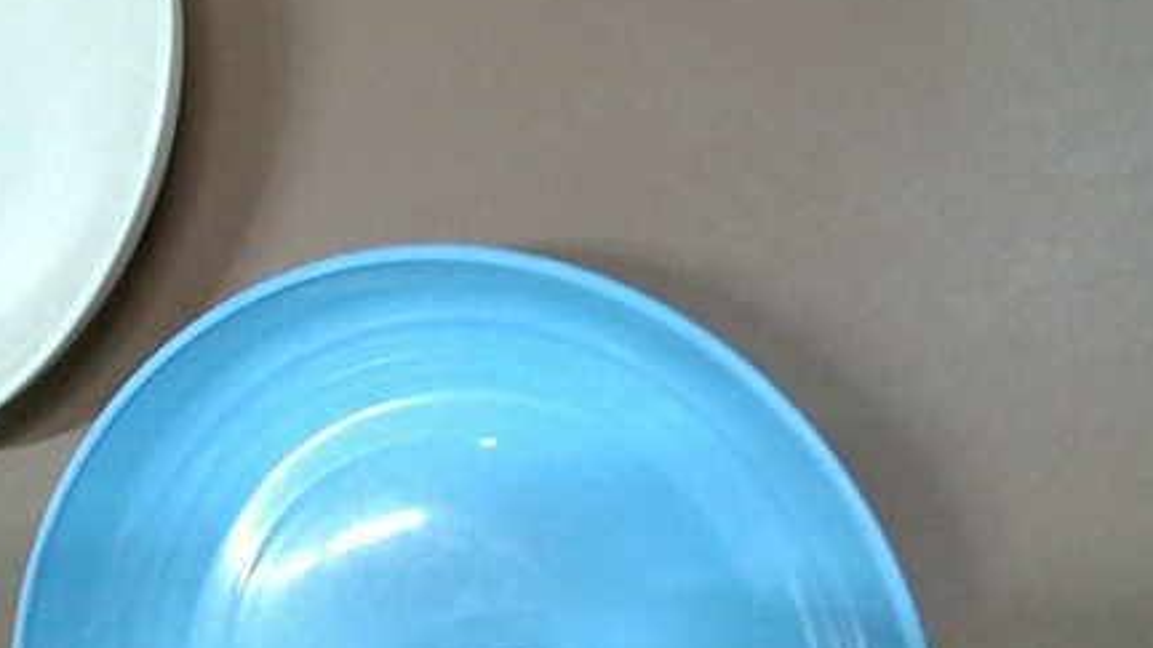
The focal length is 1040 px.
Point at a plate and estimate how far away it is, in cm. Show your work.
Location: (436, 478)
Edge pixels: (29, 564), (886, 547)
Size in pixels = √((886 - 29)² + (564 - 547)²) = 857 px
True size ≈ 18.3 cm
Distance = focal length · true size / size in pixels = 1040 · 18.3 / 857 = 22.2 cm
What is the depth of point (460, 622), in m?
0.23
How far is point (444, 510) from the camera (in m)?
0.23
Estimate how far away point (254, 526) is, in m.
0.24
